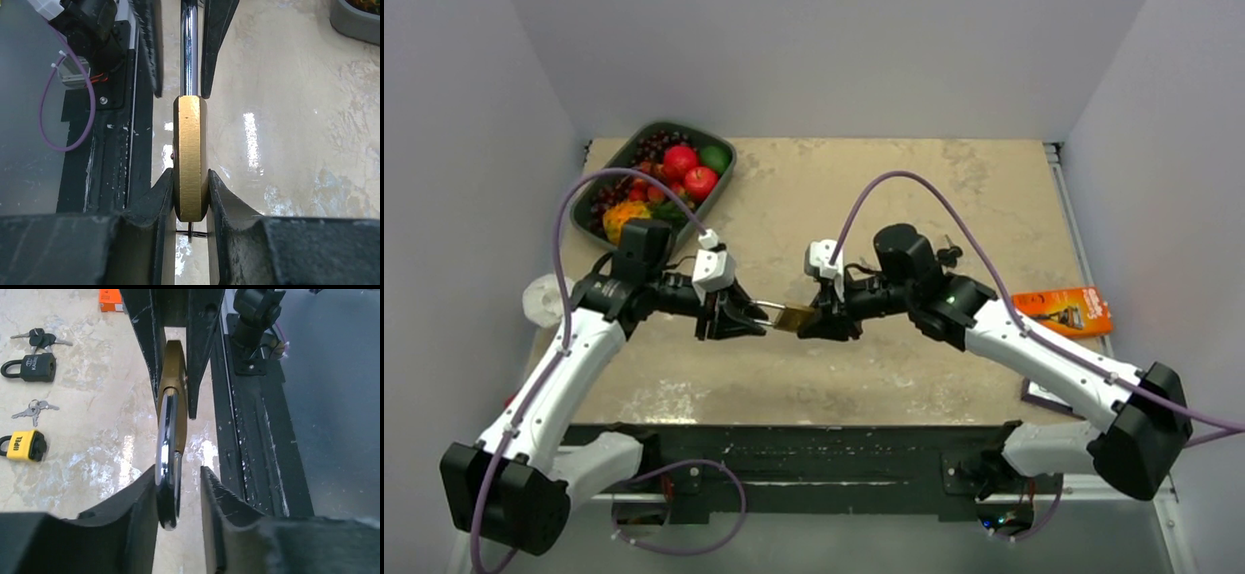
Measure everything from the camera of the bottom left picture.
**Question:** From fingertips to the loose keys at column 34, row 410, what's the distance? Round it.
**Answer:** About 38 centimetres from the loose keys at column 34, row 410.

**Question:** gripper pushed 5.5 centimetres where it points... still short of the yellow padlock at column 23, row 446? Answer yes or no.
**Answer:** Yes.

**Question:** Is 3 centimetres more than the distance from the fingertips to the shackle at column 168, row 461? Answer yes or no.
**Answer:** No.

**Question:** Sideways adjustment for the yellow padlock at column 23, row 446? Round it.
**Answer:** Close to 25 centimetres to the left.

